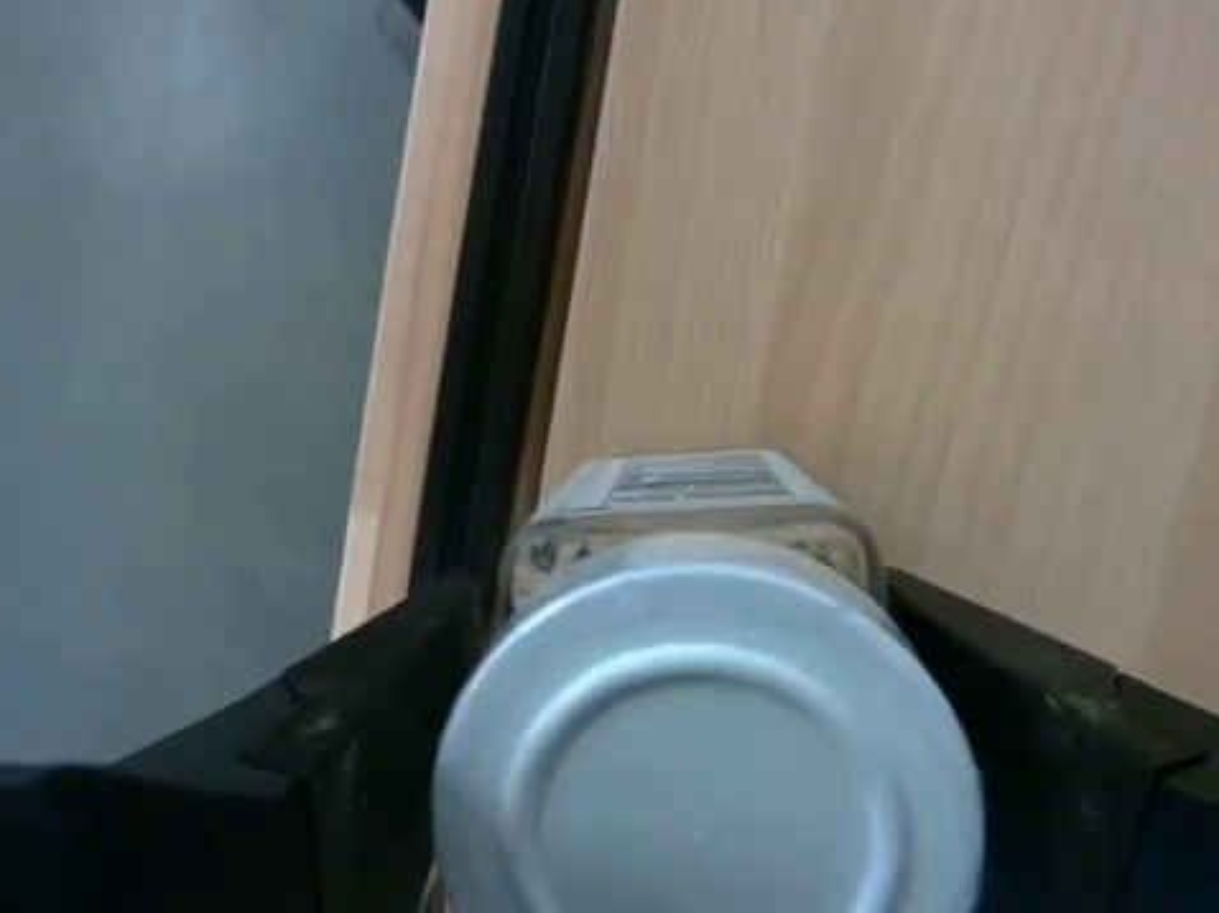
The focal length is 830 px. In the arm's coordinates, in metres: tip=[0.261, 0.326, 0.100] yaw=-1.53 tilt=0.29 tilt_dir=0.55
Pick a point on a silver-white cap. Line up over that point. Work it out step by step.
Silver-white cap: pixel (707, 735)
Where the gripper would land: (673, 606)
Gap right in the image ≈ 0.005 m
Gap up in the image ≈ 0.002 m
Image right, in the arm's axes = (cos(yaw), sin(yaw)) = (cos(-1.53), sin(-1.53)) = (0.041, -0.999)
Image up, in the arm's axes = (-sin(yaw), cos(yaw)) = (0.999, 0.041)
Move = gap right × image right + gap up × image up = 0.005 × (0.041, -0.999) + 0.002 × (0.999, 0.041) = (0.002, -0.005) m
New position = tip + move = (0.261, 0.326) + (0.002, -0.005) = (0.263, 0.321) m
Distance to move = √(0.002² + (-0.005)²) = 0.005 m
Lined up already (within 0.02 m)? 0.005 < 0.02, so yes
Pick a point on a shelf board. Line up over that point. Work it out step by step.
Shelf board: pixel (1000, 251)
Where the gripper would land: (673, 606)
Gap right in the image ≈ 0.058 m
Gap up in the image ≈ 0.055 m
Image right, in the arm's axes = (cos(yaw), sin(yaw)) = (cos(-1.53), sin(-1.53)) = (0.041, -0.999)
Image up, in the arm's axes = (-sin(yaw), cos(yaw)) = (0.999, 0.041)
Move = gap right × image right + gap up × image up = 0.058 × (0.041, -0.999) + 0.055 × (0.999, 0.041) = (0.057, -0.056) m
New position = tip + move = (0.261, 0.326) + (0.057, -0.056) = (0.318, 0.270) m
Distance to move = √(0.057² + (-0.056)²) = 0.080 m
Lined up already (within 0.02 m)? 0.080 ≥ 0.02, so no
